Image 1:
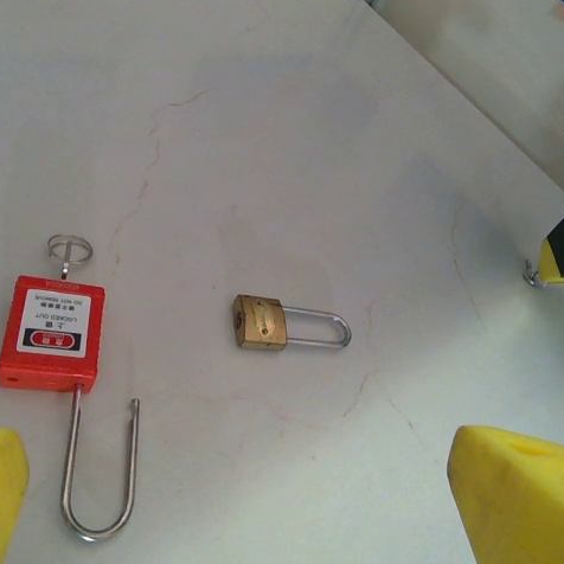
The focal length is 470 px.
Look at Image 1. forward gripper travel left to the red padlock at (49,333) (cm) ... 9.6
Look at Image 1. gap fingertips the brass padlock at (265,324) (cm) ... 15.9
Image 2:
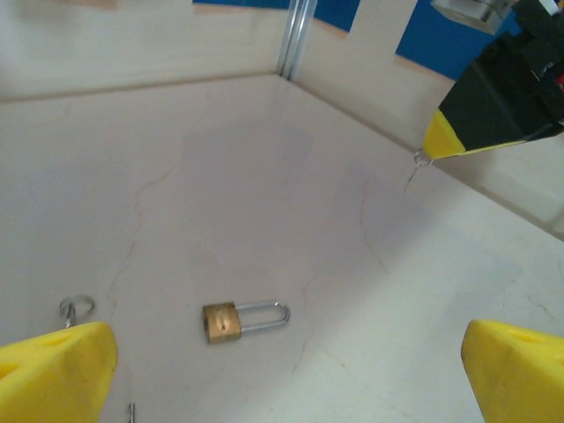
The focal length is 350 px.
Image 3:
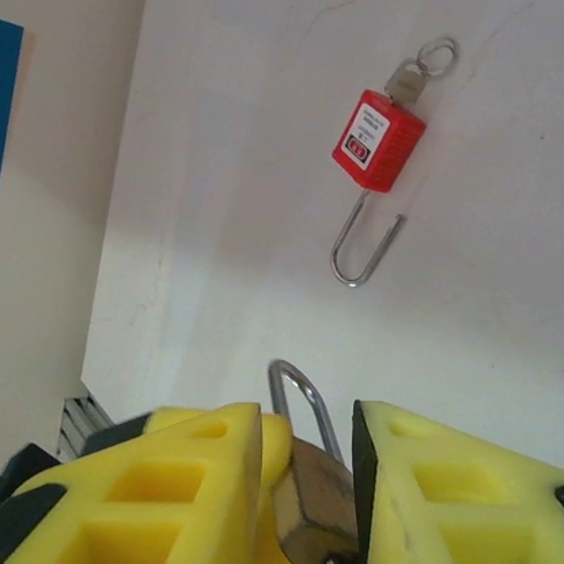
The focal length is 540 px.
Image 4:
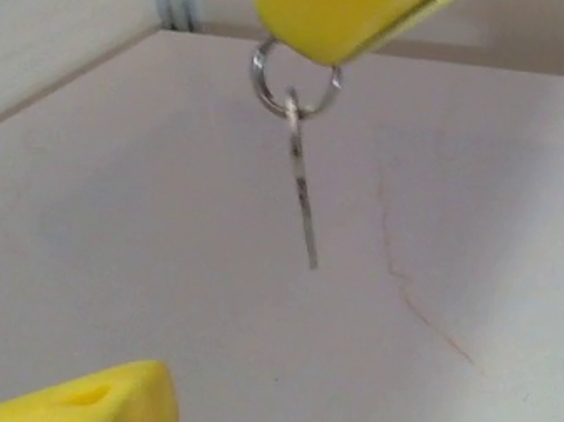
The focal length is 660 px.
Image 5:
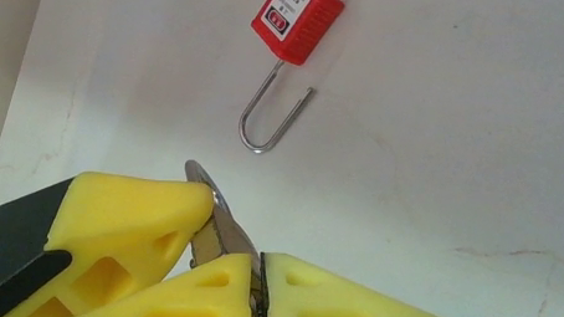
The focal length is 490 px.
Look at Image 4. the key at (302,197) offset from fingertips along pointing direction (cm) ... 31.8
